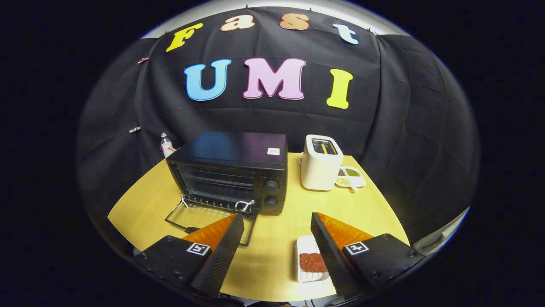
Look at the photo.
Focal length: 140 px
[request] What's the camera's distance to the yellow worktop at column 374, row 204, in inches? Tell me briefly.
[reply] Around 15.0 inches.
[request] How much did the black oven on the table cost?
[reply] I can't tell its price from the photo.
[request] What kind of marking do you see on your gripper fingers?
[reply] Each finger has a square black-and-white marker on it.
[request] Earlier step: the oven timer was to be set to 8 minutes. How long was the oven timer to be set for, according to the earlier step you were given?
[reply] 8 minutes
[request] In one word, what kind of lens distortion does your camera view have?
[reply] Fisheye
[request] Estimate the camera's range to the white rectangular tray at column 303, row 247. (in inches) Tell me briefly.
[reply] Maybe 9.6 inches.
